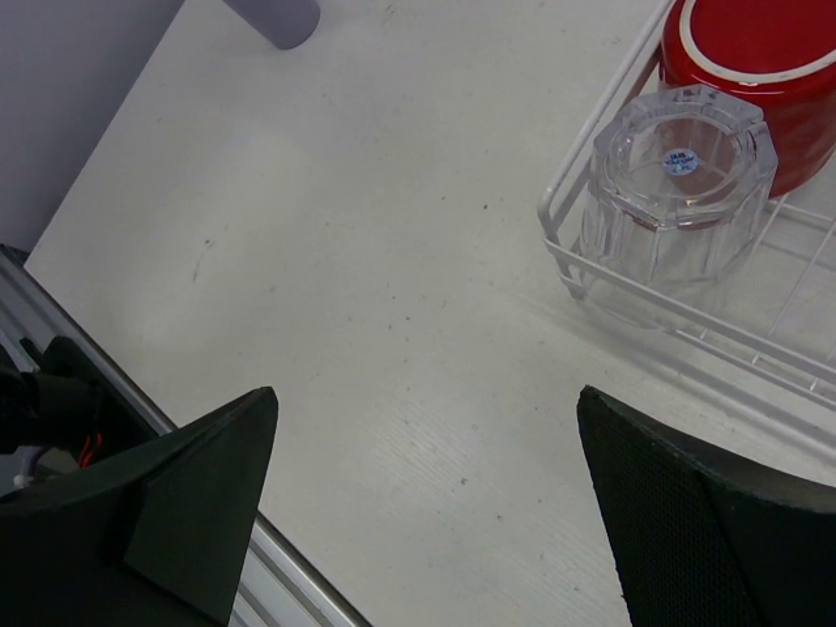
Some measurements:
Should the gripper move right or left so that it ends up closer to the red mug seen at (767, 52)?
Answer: Right
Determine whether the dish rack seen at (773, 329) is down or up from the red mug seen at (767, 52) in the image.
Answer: Down
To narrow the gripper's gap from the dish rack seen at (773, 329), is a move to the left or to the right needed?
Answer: Right
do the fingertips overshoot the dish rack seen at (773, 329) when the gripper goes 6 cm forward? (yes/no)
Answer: No
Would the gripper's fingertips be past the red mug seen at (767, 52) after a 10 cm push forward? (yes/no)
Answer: No
